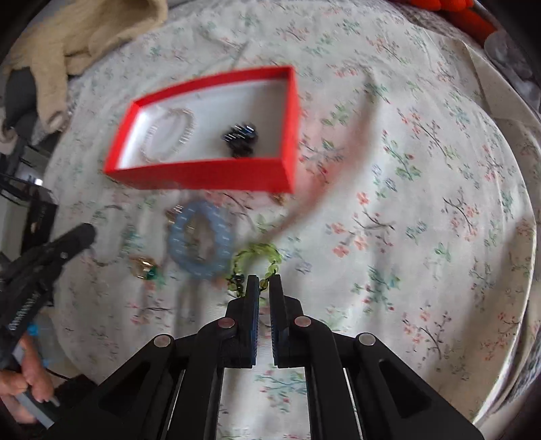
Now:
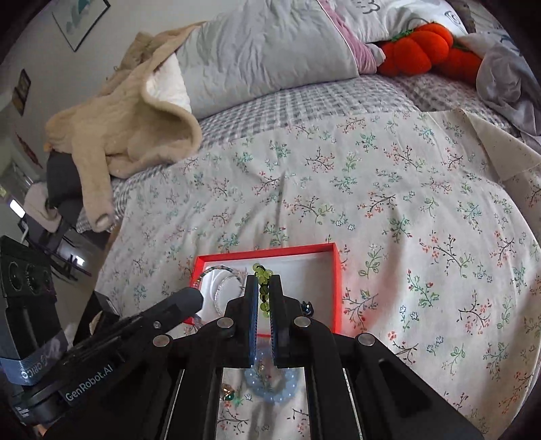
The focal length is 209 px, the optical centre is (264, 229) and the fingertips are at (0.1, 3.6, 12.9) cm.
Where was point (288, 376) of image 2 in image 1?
[220, 239]
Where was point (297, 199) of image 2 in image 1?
[258, 56]
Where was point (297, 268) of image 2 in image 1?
[242, 97]
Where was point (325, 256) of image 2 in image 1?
[278, 83]
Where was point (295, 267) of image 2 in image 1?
[239, 97]
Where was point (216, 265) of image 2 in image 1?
[152, 107]
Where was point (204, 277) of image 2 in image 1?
[137, 122]
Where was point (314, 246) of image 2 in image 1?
[265, 68]
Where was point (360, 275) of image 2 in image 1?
[323, 124]
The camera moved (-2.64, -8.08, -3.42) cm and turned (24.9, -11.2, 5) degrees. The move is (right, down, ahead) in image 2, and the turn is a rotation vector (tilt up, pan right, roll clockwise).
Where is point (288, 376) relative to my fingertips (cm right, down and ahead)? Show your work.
Match in image 1: (220, 239)
Lens distortion: too large to triangulate
Depth by eye ≈ 18.6 cm
Right of the camera ≈ 2.6 cm
Down from the camera ≈ 16.2 cm
From the fingertips = (right, down, depth) − fingertips = (2.6, 16.2, 18.6) − (0.1, 3.6, 12.9) = (2.5, 12.6, 5.7) cm
If I closed now, would that point be between the fingertips? no
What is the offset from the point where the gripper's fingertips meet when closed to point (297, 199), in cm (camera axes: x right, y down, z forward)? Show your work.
Match in image 1: (258, 56)
Lens distortion: too large to triangulate
Depth by eye ≈ 33.3 cm
Right of the camera = (x − centre x) × depth / focal length = (297 − 264) × 33.3 / 209 = 5.3 cm
Down from the camera = (y − centre y) × depth / focal length = (199 − 229) × 33.3 / 209 = -4.8 cm
From the fingertips = (right, down, depth) − fingertips = (5.3, -4.8, 33.3) − (0.1, 3.6, 12.9) = (5.2, -8.4, 20.4) cm
If I closed now, would that point be between the fingertips? no
